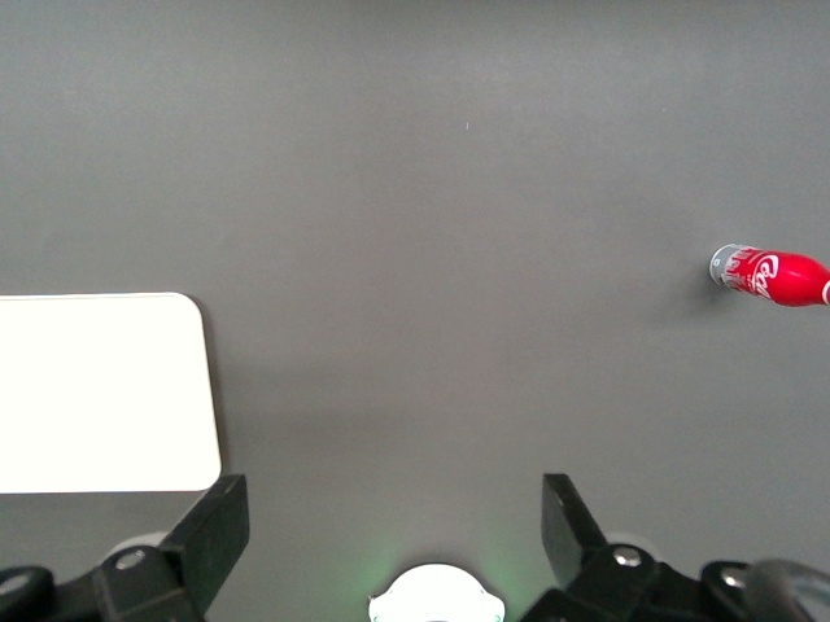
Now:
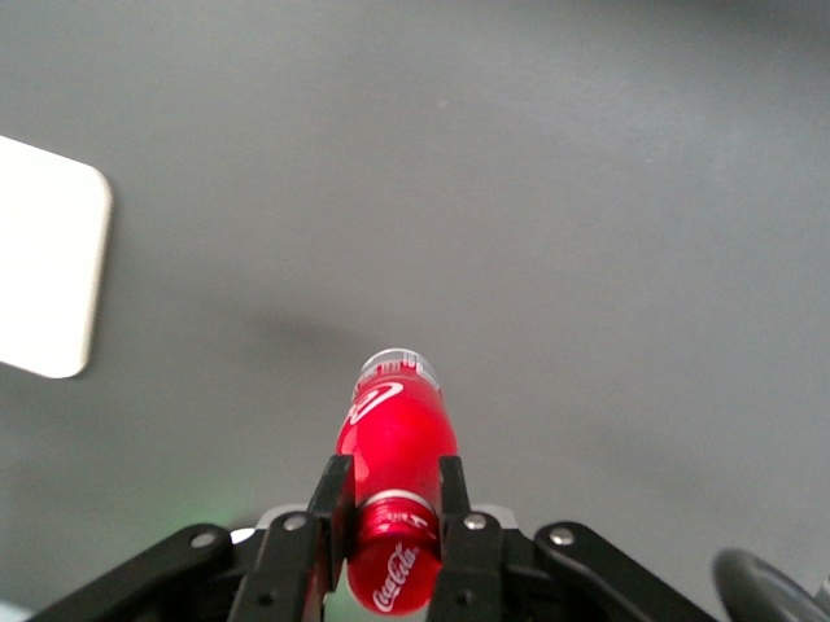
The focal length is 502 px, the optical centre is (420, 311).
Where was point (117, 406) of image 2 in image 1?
[265, 493]
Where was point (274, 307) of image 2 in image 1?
[380, 353]
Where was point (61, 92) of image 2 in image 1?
[135, 235]
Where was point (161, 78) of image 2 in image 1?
[218, 191]
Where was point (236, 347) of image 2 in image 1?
[357, 401]
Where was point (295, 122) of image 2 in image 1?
[347, 186]
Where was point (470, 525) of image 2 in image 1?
on the gripper
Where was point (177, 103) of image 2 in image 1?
[238, 207]
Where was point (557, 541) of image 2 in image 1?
on the gripper
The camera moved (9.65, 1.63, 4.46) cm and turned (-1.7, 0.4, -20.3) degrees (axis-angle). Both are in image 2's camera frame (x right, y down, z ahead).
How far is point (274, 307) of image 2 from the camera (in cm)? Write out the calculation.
Same point in image 1: (380, 353)
Lens distortion: small
Without the rotation = (380, 353) rotated by (1.7, -0.4, 20.3) degrees = (367, 321)
Shift in x = 367 - 274 = 93 px
Pixels from centre = 367 - 420 = -53 px
Depth = (focal length * move right - pixels from centre * move ahead) / shift = (502 * 9.65 - (-53) * 4.46) / 93 = (4844.3 - (-236.38)) / 93 = 5080.68 / 93 = 54.6 cm
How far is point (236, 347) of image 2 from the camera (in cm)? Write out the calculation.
Same point in image 1: (357, 401)
Lens distortion: small
Without the rotation = (357, 401) rotated by (1.7, -0.4, 20.3) degrees = (329, 358)
Shift in x = 329 - 236 = 93 px
Pixels from centre = 329 - 420 = -91 px
Depth = (focal length * move right - pixels from centre * move ahead) / shift = (502 * 9.65 - (-91) * 4.46) / 93 = (4844.3 - (-405.86)) / 93 = 5250.16 / 93 = 56.5 cm
